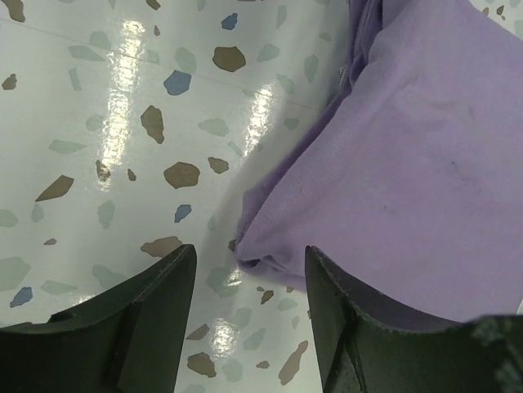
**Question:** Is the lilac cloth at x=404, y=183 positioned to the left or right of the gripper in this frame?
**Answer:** Right

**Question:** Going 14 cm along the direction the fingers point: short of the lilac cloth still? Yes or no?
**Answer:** No

